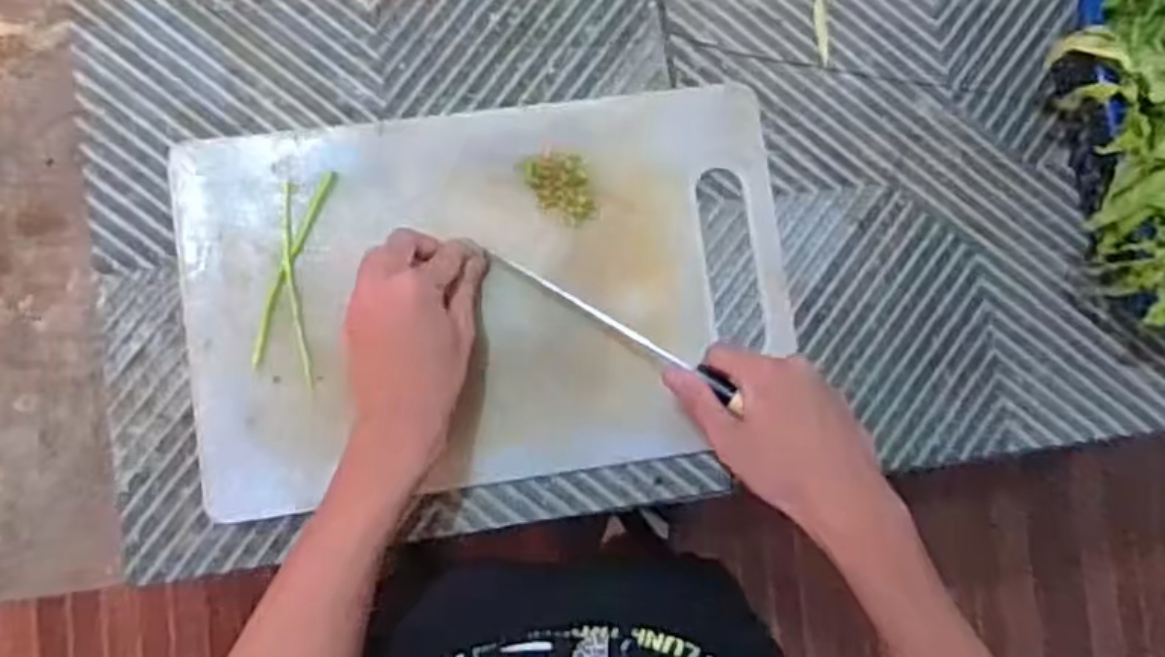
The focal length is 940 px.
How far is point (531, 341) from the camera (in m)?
0.622
